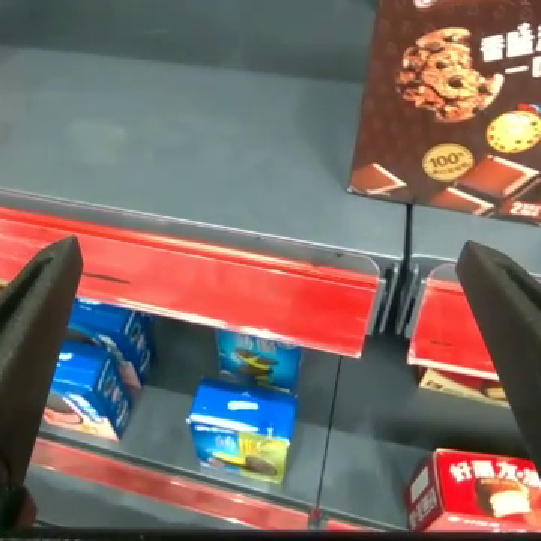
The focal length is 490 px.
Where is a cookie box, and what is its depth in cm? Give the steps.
Position in the image: (242, 415)
Opposite edges: (188, 418), (291, 440)
Apparent span = sqrt((291 - 188)^2 + (440 - 418)^2) = 105 px
Actual span ≈ 10.1 cm
Depth = focal length * actual span / apparent span = 490 * 10.1 / 105 = 47.1 cm
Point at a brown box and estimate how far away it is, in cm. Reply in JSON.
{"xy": [505, 77], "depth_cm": 17.2}
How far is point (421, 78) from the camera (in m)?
0.181
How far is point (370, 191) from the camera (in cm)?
23.1
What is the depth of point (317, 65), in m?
0.319
